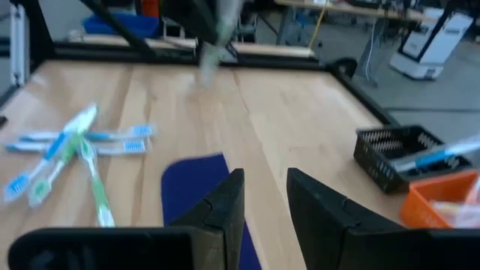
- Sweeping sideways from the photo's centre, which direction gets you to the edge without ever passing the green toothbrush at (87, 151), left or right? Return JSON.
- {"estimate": "right"}
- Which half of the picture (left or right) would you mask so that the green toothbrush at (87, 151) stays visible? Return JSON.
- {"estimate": "right"}
